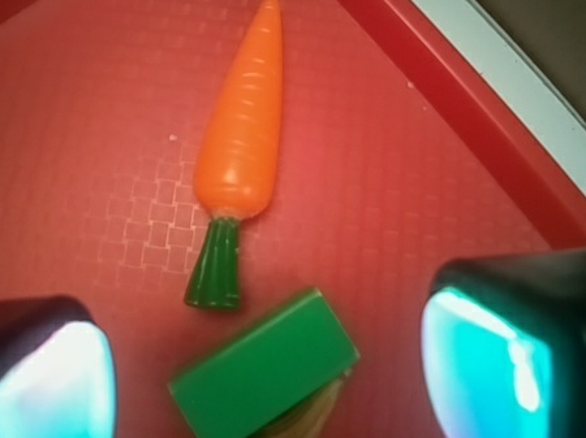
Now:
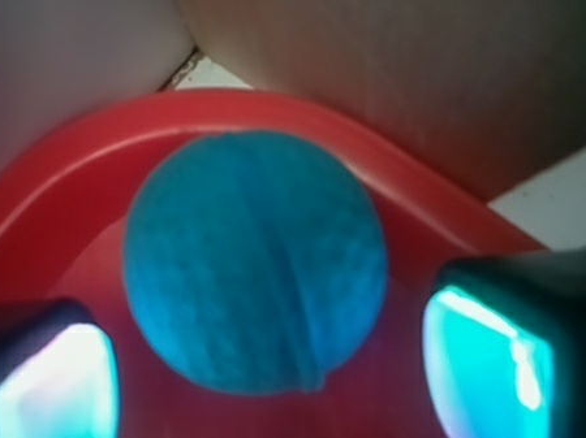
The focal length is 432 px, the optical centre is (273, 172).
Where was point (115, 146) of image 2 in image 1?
out of view
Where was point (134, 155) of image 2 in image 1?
out of view
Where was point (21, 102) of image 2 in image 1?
out of view
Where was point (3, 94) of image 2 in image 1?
out of view
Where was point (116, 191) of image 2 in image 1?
out of view
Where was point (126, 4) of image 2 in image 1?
out of view
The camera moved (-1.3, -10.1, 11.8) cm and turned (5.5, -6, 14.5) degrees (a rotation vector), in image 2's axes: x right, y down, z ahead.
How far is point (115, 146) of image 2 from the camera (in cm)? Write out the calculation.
In image 1: out of view, so can't triangulate
Depth ≈ 8.2 cm
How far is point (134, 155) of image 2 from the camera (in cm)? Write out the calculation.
In image 1: out of view, so can't triangulate
Depth ≈ 8.4 cm
